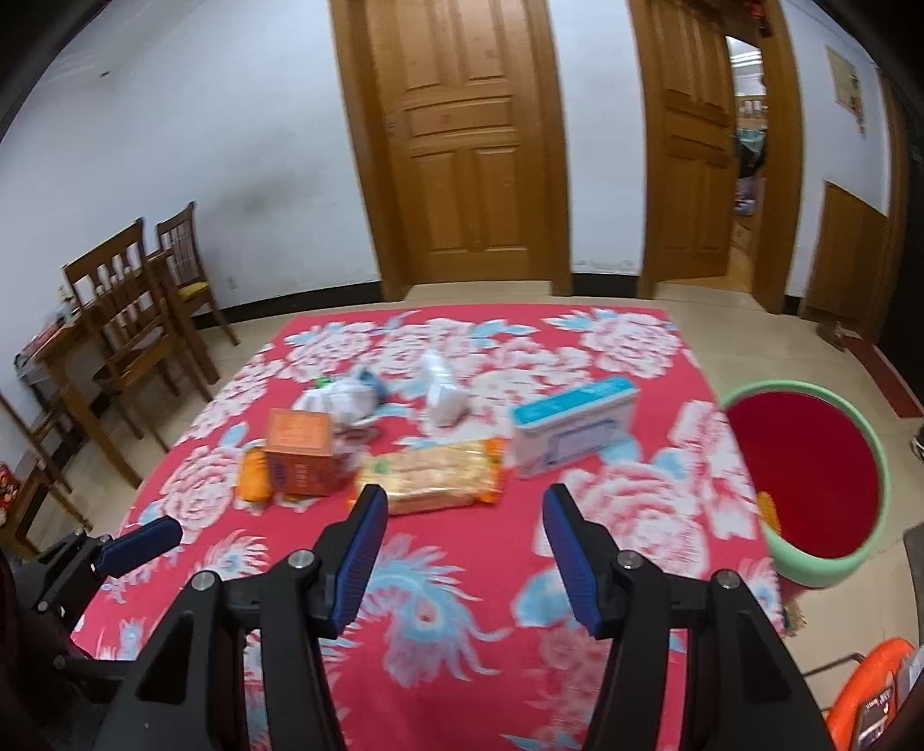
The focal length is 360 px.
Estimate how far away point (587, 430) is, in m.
0.222
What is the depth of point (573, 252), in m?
1.505
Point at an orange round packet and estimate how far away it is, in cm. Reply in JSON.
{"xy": [254, 475], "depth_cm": 23.0}
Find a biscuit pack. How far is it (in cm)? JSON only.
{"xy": [439, 474], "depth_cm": 22.0}
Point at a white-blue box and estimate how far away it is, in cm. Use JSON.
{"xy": [572, 428], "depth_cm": 21.6}
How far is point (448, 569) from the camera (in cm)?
18.9
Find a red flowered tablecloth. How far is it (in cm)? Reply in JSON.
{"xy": [462, 578], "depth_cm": 18.4}
